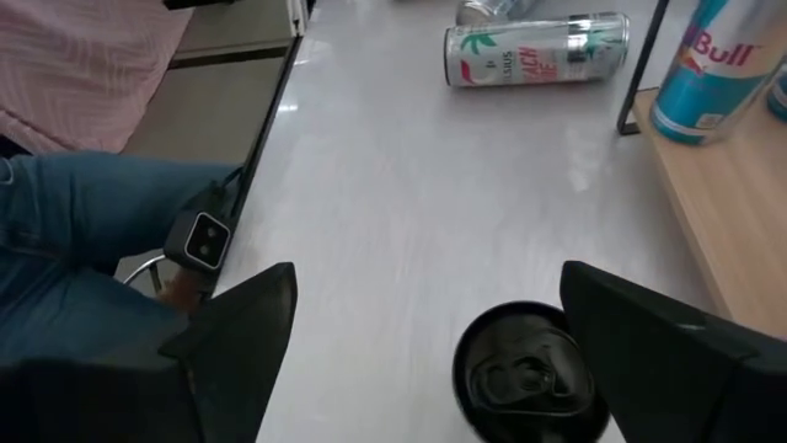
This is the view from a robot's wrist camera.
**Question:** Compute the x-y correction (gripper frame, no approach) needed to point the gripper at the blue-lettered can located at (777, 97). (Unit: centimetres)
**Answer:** Right by 25.2 centimetres / up by 3.9 centimetres.

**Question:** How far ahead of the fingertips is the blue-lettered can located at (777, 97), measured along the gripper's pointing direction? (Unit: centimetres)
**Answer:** Roughly 18.7 centimetres.

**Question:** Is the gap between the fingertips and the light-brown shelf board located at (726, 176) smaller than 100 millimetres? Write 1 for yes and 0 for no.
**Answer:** 0

